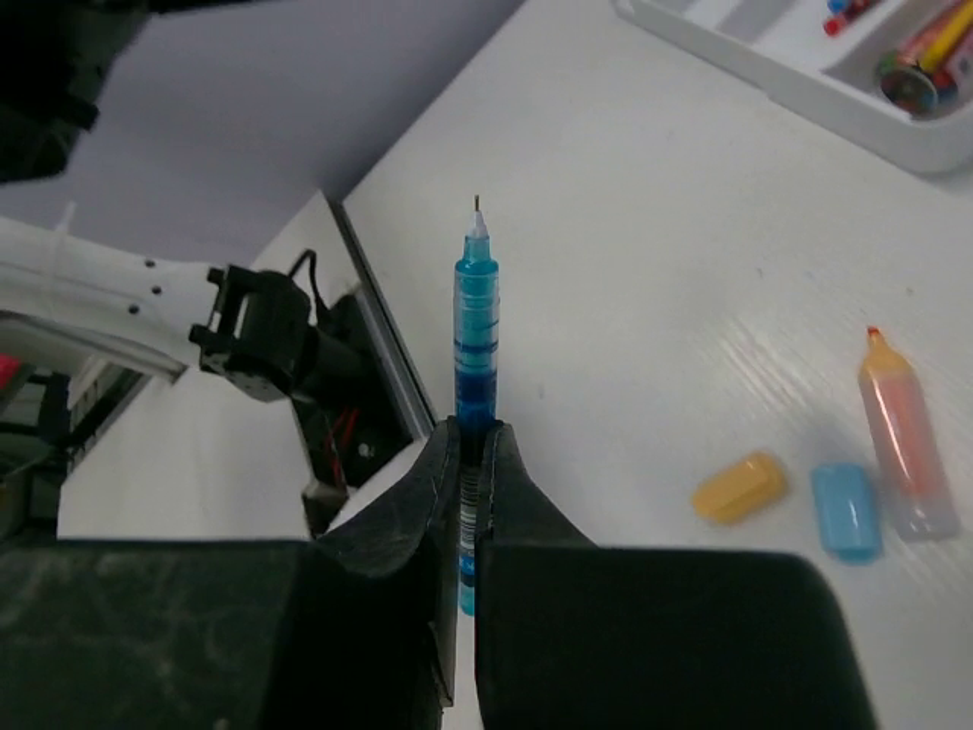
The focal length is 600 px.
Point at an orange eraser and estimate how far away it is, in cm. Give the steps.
Pixel: (748, 485)
Endpoints: (698, 513), (781, 467)
Size in pixels = √((781 − 698)² + (513 − 467)²) = 95 px
Actual size ≈ 4.8 cm
Distance = focal length × actual size / size in pixels = 600 × 4.8 / 95 = 30.3 cm
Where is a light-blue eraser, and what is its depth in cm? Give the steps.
Pixel: (849, 525)
Endpoints: (839, 465), (855, 563)
Size in pixels = √((855 − 839)² + (563 − 465)²) = 99 px
Actual size ≈ 4.4 cm
Distance = focal length × actual size / size in pixels = 600 × 4.4 / 99 = 26.7 cm
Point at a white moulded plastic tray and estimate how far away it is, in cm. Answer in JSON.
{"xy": [849, 107], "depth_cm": 32.5}
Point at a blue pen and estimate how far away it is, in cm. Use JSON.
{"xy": [478, 272], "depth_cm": 12.5}
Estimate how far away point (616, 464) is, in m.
0.365
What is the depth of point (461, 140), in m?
0.592
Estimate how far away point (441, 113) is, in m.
0.633
